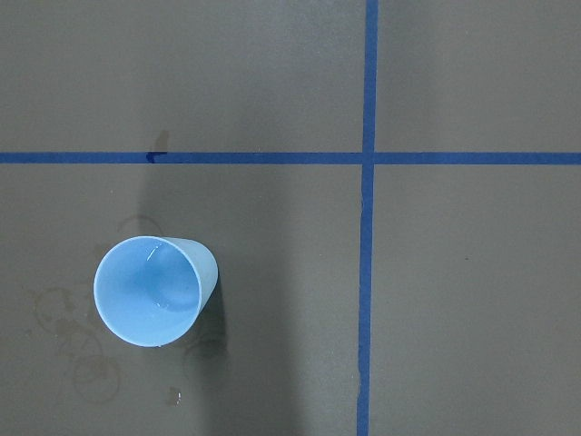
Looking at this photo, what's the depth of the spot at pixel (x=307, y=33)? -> 35.2 cm
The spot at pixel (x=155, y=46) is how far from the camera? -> 36.4 cm
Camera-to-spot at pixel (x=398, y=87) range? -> 34.7 cm
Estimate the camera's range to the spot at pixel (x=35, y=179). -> 37.8 cm
